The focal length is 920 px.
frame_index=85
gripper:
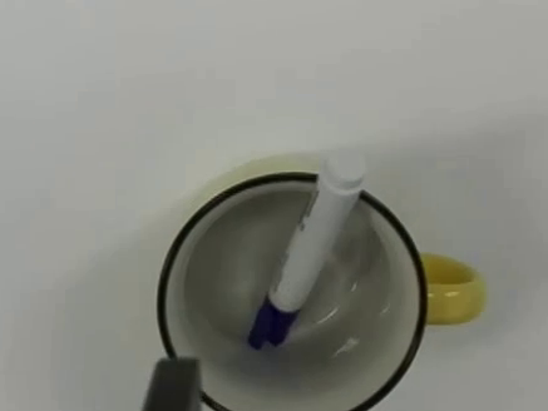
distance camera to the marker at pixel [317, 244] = 32 cm.
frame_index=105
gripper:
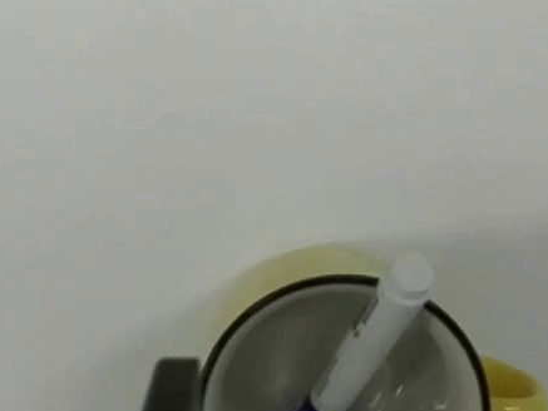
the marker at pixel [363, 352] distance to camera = 29 cm.
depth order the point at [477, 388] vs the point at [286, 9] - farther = The point at [286, 9].
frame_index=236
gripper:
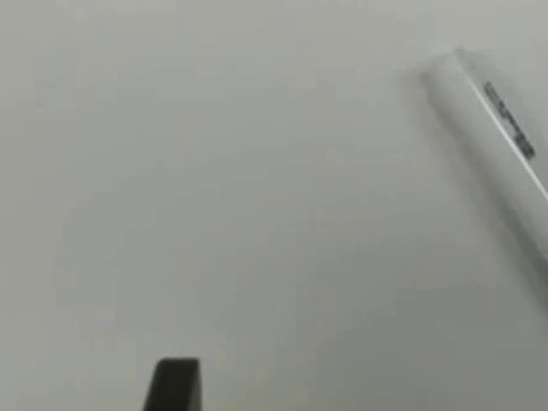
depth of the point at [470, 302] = 29 cm.
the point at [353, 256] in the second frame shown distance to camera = 37 cm.
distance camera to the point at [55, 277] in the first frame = 40 cm.
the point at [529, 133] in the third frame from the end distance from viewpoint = 41 cm.
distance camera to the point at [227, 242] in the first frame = 39 cm.
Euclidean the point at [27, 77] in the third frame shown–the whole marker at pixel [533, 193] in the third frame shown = 16 cm.
